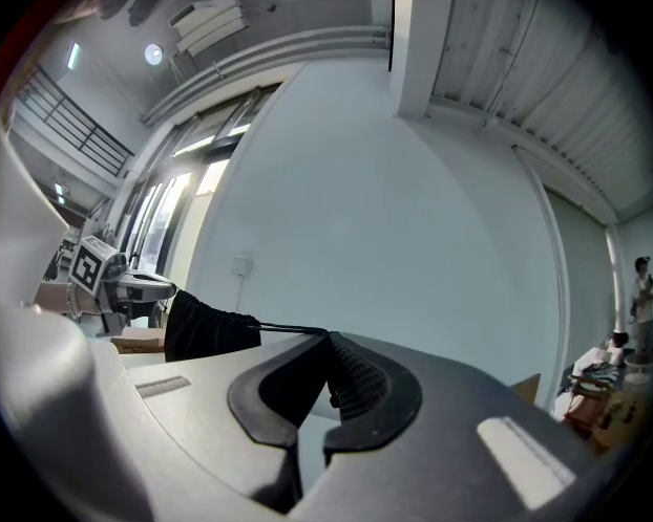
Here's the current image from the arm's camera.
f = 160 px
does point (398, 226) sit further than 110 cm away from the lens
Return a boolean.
false
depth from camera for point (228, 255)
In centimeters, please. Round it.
approx. 74 cm
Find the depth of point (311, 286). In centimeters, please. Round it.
approx. 65 cm
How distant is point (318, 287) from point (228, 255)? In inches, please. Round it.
approx. 20 in
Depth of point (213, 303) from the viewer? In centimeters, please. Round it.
approx. 69 cm
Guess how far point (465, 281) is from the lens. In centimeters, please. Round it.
approx. 55 cm
